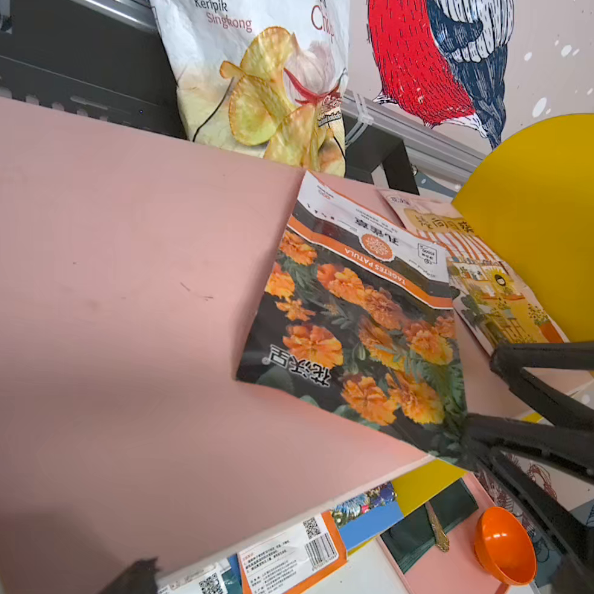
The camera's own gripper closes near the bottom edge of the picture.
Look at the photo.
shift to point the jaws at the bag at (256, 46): left: 6.2 centimetres, then up: 12.8 centimetres
